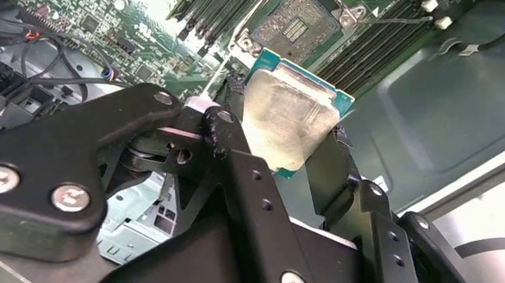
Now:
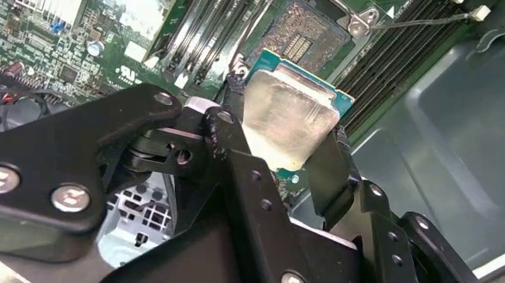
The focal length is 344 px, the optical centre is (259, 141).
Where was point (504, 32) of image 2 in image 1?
[460, 40]
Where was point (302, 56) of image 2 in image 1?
[298, 37]
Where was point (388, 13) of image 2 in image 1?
[373, 12]
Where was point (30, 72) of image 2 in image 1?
[55, 16]
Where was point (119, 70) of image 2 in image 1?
[137, 26]
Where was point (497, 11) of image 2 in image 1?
[458, 25]
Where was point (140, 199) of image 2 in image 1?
hidden
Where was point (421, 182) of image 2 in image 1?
[382, 151]
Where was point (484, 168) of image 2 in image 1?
[430, 140]
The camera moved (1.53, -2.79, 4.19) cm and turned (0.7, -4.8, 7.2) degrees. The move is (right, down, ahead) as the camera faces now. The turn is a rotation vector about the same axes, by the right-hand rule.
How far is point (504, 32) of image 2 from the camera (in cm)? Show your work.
In image 1: (460, 40)
Lens distortion: small
Corrected for the turn = (460, 40) rotated by (-0.7, 4.8, -7.2) degrees = (485, 12)
Parallax in y = 12 - 32 = -20 px
Pixels from centre = 12 - 141 = -129 px
Depth = (focal length * move down - pixels from centre * move ahead) / parallax = (344 * (-2.79) - (-129) * 4.19) / (-20) = (-959.76 - (-540.51)) / (-20) = -419.25 / (-20) = 21.0 cm
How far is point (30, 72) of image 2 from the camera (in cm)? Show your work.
In image 1: (55, 16)
Lens distortion: small
Corrected for the turn = (55, 16) rotated by (-0.7, 4.8, -7.2) degrees = (80, 50)
Parallax in x = 80 - 30 = 50 px
Pixels from centre = 80 - 259 = -179 px
Depth = (focal length * move right - pixels from centre * move ahead) / parallax = (344 * 1.53 - (-179) * 4.19) / 50 = (526.32 - (-750.01)) / 50 = 1276.33 / 50 = 25.5 cm
